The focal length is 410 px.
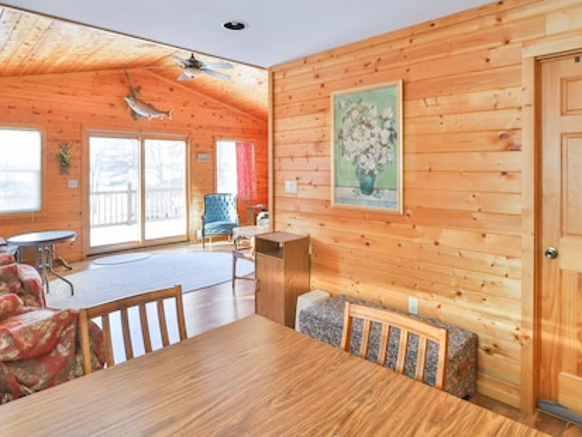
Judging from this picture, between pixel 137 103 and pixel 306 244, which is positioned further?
pixel 137 103

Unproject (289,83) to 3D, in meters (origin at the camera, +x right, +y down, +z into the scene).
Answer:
(-0.01, -1.20, 3.65)

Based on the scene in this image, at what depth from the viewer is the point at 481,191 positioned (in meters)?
2.42

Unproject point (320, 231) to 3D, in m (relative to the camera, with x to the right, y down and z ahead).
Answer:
(0.26, 0.11, 3.47)

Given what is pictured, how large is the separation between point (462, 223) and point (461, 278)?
35 centimetres

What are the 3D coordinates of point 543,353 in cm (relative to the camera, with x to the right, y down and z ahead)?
(144, 77, 229)

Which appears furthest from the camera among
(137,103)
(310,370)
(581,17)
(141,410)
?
(137,103)

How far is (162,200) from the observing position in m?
7.68

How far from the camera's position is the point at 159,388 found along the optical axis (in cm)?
127

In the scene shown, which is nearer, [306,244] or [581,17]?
[581,17]

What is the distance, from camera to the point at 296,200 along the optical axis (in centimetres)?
369

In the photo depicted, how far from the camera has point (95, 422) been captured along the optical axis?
3.60ft

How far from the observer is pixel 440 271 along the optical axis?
8.76ft

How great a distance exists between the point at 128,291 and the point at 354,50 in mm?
3641

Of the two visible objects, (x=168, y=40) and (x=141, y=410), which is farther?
(x=168, y=40)

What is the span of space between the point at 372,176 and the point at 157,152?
5446 millimetres

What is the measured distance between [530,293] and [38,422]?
7.55ft

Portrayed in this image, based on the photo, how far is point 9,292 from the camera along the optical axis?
3.11 metres

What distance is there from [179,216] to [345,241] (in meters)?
5.29

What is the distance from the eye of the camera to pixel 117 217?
7239 mm

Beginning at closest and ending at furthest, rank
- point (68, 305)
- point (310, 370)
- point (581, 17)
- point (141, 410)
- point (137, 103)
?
point (141, 410)
point (310, 370)
point (581, 17)
point (68, 305)
point (137, 103)

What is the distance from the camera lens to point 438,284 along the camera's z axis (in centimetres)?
268

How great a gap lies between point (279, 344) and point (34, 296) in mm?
2496
